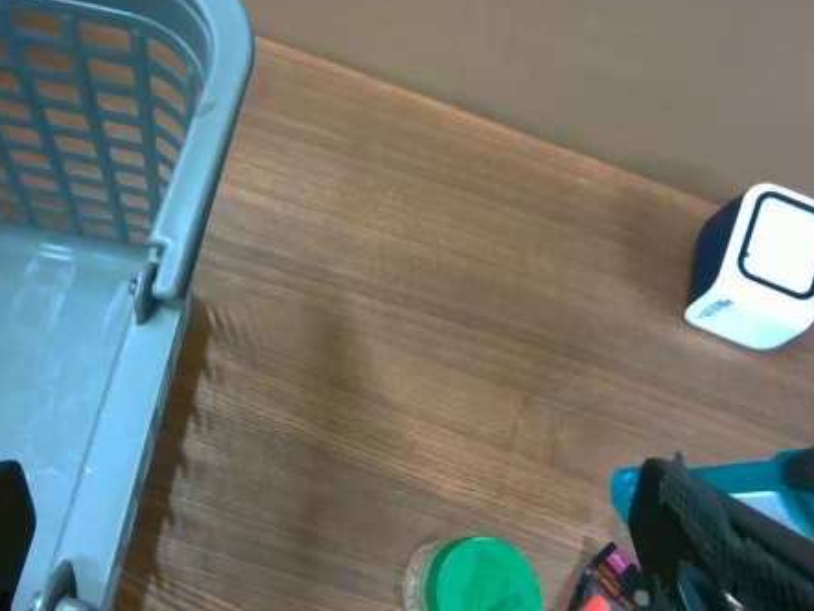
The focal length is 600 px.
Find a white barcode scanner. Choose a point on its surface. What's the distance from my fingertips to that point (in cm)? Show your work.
Where the fingertips would meet: at (328, 493), depth ≈ 9.5 cm
White barcode scanner: at (768, 240), depth ≈ 51.0 cm
Ahead = object depth - fingertip depth = 51.0 - 9.5 = 41.5 cm
Right of the fingertips ≈ 37.6 cm
Down from the fingertips ≈ -7.0 cm
Distance = √(ahead² + right² + down²) = √(41.5² + 37.6² + (-7.0)²) = 56.4 cm
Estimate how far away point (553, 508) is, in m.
0.462
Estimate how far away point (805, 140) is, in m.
0.537
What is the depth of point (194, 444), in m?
0.447
